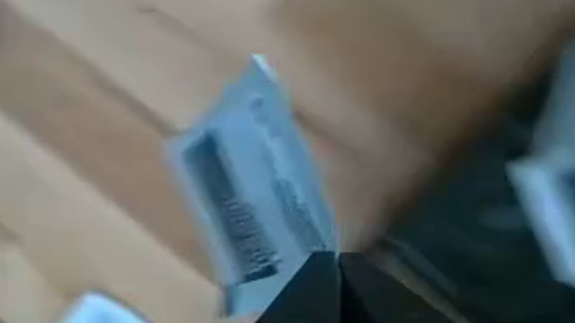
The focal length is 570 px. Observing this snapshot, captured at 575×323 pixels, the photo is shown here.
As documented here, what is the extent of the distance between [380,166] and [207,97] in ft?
0.219

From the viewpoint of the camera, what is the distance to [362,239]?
21.1cm

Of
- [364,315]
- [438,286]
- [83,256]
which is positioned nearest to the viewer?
[364,315]

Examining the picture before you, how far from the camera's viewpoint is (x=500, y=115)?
0.189 meters

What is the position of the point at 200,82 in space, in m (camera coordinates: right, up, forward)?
(-0.031, 0.028, 0.206)

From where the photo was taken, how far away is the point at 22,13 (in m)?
0.214

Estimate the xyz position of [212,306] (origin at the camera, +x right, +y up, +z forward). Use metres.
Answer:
(-0.031, -0.060, 0.236)

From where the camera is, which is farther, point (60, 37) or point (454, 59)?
point (60, 37)

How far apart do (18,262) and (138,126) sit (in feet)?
0.304

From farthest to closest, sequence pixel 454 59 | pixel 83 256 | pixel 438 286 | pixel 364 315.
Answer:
pixel 83 256 > pixel 438 286 > pixel 454 59 > pixel 364 315

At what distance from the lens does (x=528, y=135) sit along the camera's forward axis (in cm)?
18.8

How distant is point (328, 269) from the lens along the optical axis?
9.6cm

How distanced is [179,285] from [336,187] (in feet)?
0.264

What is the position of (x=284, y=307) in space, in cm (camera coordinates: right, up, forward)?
(0.0, -2.0, 7.9)

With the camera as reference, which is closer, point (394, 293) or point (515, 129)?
point (394, 293)

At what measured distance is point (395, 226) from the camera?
0.679 feet

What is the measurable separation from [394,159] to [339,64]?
38mm

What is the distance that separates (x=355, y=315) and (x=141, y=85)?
153 mm

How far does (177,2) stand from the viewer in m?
0.199

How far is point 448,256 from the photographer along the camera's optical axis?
20.6 centimetres

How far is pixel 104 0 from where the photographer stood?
0.672 ft

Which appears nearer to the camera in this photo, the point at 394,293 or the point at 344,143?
the point at 394,293
